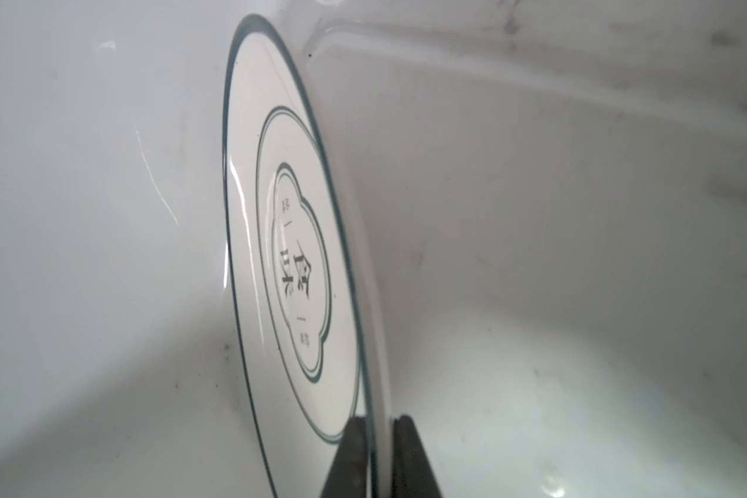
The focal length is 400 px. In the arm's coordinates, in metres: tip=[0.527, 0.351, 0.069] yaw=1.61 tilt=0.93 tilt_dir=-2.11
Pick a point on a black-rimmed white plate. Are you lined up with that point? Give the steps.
Black-rimmed white plate: at (293, 259)
Where the gripper would land, going straight down: (470, 384)
Gap right in the image: about -0.083 m
Gap up in the image: about 0.029 m
Image right, in the arm's axes = (cos(yaw), sin(yaw)) = (cos(1.61), sin(1.61)) = (-0.039, 0.999)
Image up, in the arm's axes = (-sin(yaw), cos(yaw)) = (-0.999, -0.039)
Move = gap right * image right + gap up * image up = -0.083 * (-0.039, 0.999) + 0.029 * (-0.999, -0.039) = (-0.026, -0.084) m
Target = tip + move = (0.527, 0.351) + (-0.026, -0.084) = (0.501, 0.267) m
Distance to move = sqrt((-0.026)^2 + (-0.084)^2) = 0.088 m
Lined up (within 0.02 m)? 0.088 >= 0.02, so no
